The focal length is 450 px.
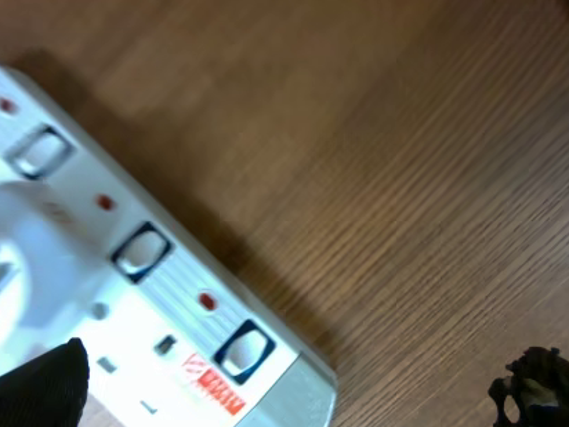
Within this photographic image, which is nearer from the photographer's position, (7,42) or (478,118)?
(478,118)

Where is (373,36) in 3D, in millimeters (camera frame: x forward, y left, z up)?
(178, -36, 71)

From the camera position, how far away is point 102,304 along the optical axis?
171mm

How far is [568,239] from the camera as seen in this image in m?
0.174

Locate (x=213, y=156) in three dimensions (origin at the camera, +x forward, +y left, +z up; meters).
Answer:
(0.189, 0.029, 0.024)

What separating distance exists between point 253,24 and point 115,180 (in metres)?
0.084

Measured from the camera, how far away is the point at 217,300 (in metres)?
0.173

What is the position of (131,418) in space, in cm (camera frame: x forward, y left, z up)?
(17.7, 5.9, -7.9)

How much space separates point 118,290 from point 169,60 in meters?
0.096

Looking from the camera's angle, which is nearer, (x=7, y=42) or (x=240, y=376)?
(x=240, y=376)

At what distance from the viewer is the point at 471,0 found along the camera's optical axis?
0.565ft

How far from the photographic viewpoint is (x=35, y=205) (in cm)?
14.4

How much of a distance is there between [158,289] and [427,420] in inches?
4.84

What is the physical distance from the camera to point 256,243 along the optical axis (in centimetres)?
18.9

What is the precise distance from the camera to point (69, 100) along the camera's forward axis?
0.194 metres

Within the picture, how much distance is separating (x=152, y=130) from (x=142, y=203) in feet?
0.113

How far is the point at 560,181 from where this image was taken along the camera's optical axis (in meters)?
0.173

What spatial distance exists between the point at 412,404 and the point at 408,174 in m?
0.096

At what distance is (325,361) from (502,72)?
138mm

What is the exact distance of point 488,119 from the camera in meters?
0.175
